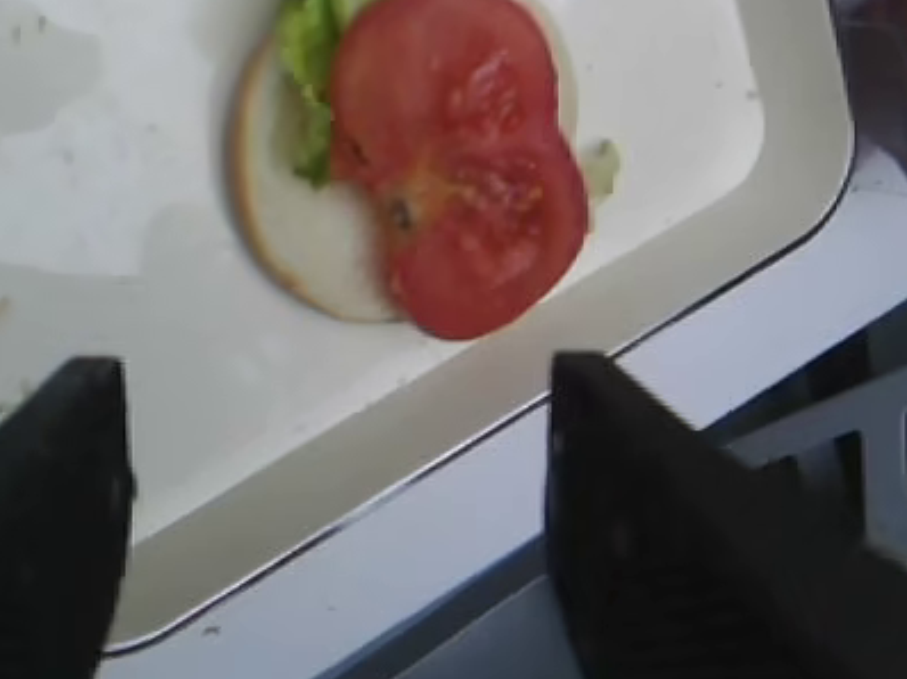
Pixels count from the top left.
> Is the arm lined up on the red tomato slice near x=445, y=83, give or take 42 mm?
Yes
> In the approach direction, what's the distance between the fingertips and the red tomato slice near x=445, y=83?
136 mm
